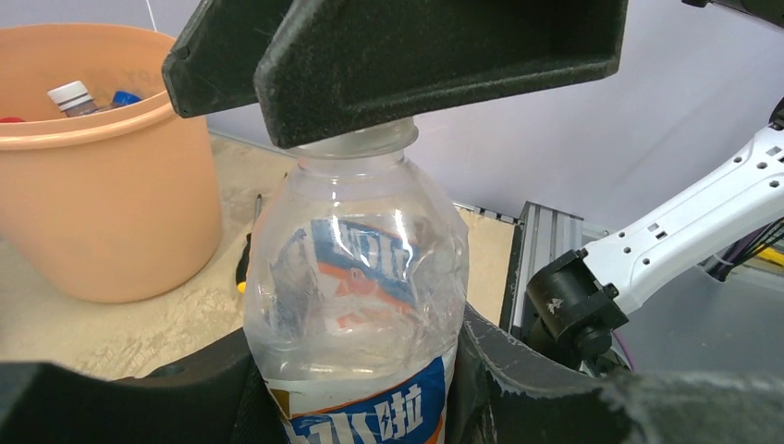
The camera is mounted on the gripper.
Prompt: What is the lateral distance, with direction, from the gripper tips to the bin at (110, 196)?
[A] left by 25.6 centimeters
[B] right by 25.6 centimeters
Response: A

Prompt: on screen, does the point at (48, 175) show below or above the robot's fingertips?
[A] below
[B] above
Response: B

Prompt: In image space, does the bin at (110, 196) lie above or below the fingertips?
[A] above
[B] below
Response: A

